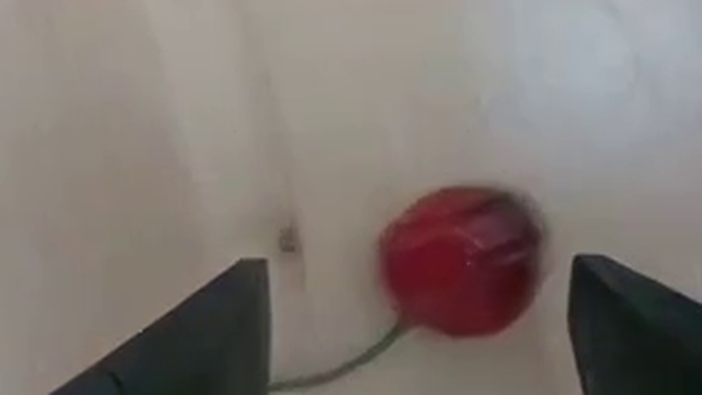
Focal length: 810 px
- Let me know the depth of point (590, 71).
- 5 in
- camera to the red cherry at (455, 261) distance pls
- 5 in
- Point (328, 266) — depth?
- 5 in
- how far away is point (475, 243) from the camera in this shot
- 5 in
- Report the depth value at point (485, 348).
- 5 in
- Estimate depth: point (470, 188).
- 5 in
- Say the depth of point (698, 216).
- 5 in
